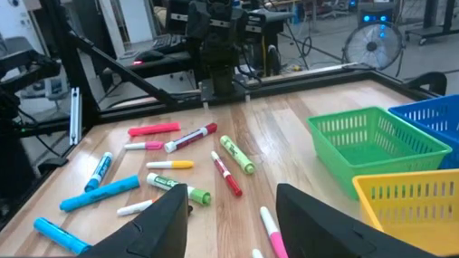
Question: Switching this landscape shot to portrait by rotating it 90 degrees to the left, is the red marker seen at (219, 165) above or below the blue-capped marker seen at (129, 183)?
Answer: above

Question: If the blue-capped marker seen at (129, 183) and the red marker seen at (219, 165) were packed in a box in reverse order from how the photo shows them, which side would the blue-capped marker seen at (129, 183) be on, left or right?
Answer: right

Question: Gripper's leading side when heading for the green marker seen at (248, 167), camera view: left or right?
Answer: right

